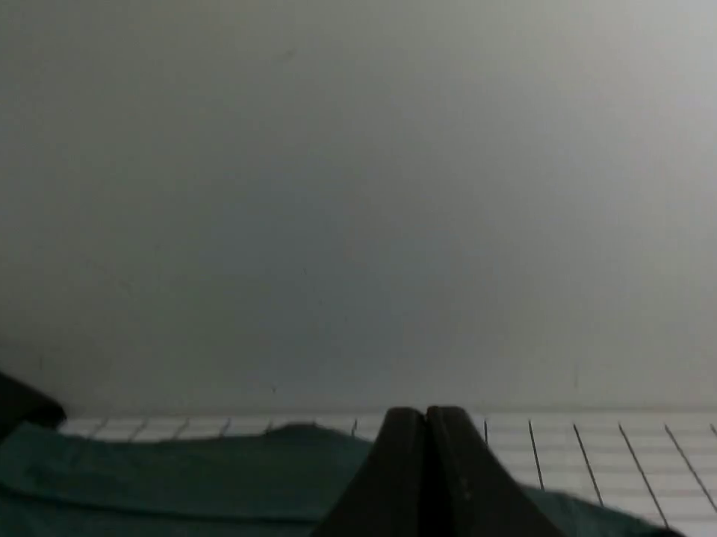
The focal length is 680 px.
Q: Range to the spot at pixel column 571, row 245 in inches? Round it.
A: About 20 inches
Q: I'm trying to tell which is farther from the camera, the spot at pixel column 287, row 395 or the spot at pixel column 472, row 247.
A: The spot at pixel column 287, row 395
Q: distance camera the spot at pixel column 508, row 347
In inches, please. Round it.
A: About 22 inches
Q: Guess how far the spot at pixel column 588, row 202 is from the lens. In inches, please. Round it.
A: About 19 inches
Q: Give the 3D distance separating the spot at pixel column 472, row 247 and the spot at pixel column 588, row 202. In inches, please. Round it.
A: About 4 inches
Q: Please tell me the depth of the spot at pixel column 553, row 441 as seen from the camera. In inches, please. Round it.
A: About 21 inches
